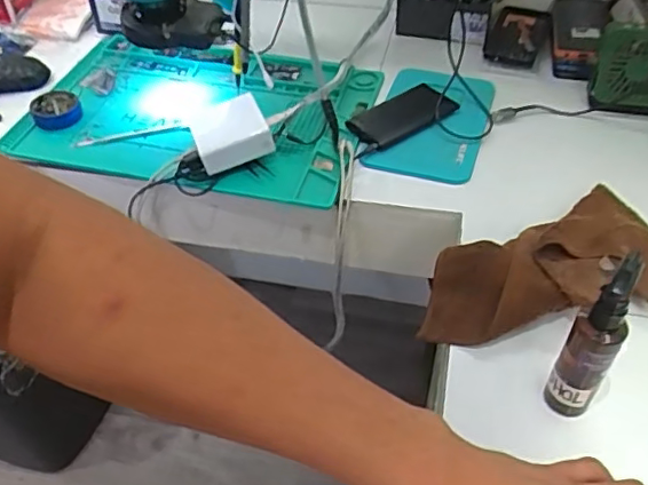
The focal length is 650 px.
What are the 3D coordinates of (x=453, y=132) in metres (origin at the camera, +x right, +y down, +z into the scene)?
(0.160, -0.136, 0.800)

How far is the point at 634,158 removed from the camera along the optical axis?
0.777 metres

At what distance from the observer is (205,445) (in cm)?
134.3

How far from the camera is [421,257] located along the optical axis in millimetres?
782

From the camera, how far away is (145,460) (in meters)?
1.350

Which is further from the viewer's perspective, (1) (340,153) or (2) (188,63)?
(2) (188,63)

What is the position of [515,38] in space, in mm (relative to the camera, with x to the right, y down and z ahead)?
(271, -289, 917)

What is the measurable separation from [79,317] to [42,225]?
0.043 m

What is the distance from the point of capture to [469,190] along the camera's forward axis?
2.420 ft

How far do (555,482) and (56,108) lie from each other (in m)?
0.739

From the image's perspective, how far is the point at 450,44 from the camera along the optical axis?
92.9 centimetres

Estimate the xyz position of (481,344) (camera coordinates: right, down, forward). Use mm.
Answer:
(147, 95, 602)

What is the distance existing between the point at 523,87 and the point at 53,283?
733 millimetres

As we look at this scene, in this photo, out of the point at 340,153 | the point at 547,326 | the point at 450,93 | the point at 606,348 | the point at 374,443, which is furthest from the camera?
the point at 450,93

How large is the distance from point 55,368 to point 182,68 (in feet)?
2.236

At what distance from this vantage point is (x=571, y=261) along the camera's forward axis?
594mm

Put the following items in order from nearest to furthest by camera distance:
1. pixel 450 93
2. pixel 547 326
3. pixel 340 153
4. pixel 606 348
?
pixel 606 348
pixel 547 326
pixel 340 153
pixel 450 93

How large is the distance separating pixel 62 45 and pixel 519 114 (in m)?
0.656

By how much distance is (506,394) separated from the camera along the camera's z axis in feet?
1.981

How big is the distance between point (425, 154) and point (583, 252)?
0.816 ft

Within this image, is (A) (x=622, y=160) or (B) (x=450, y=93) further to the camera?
(B) (x=450, y=93)

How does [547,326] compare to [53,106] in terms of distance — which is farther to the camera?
[53,106]

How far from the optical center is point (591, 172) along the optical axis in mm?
777
